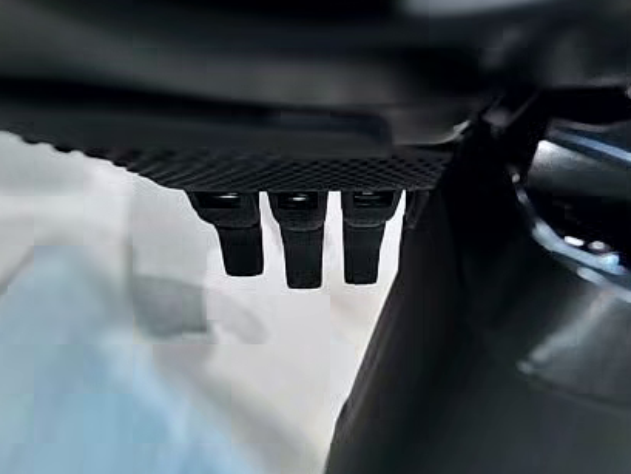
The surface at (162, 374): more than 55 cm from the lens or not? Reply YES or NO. NO
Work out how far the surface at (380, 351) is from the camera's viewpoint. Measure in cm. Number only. 9.4
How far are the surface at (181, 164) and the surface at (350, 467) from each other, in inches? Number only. 2.7
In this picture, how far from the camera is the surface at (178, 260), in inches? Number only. 8.9
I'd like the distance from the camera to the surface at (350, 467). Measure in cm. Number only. 9.4
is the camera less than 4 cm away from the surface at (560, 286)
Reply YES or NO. NO
